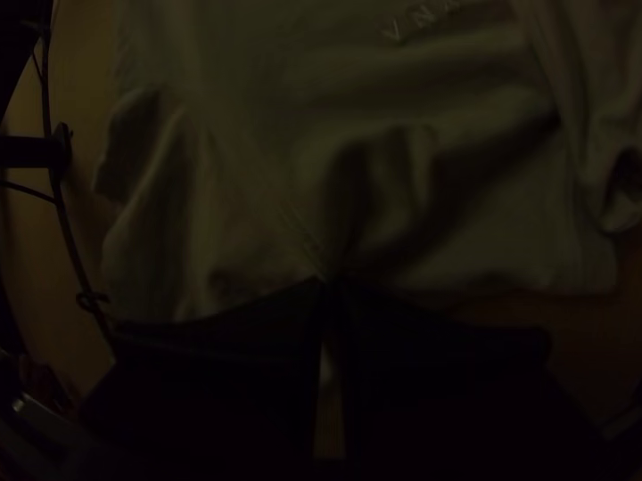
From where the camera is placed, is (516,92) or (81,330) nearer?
(516,92)

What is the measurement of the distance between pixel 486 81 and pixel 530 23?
0.035 m

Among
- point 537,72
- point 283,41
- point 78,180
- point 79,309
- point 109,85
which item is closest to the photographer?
point 537,72

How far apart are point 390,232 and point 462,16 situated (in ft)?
0.339

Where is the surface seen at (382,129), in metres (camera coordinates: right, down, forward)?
(0.023, -0.041, 0.107)

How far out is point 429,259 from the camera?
0.355 feet

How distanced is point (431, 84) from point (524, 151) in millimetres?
48

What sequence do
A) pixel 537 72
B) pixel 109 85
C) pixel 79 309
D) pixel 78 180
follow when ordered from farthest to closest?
pixel 79 309 → pixel 78 180 → pixel 109 85 → pixel 537 72

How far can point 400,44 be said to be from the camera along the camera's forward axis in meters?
0.111

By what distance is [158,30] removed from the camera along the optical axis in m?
0.139

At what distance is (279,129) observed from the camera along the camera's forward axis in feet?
0.391

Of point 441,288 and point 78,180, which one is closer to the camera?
point 441,288

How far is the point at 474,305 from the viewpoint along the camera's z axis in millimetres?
113

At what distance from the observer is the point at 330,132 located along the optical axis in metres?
0.114

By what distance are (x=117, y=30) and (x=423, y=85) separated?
9.34 inches

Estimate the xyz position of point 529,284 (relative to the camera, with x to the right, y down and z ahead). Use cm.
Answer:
(9.1, 2.2, 11.2)

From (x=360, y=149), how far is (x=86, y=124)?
0.225 meters

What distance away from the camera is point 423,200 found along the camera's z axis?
0.103 metres

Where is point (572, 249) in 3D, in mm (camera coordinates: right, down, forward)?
(109, 8, 101)

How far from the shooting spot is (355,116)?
4.36 inches

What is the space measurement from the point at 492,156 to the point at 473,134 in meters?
0.011

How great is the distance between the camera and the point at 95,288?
0.673 ft

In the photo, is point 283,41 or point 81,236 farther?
point 81,236
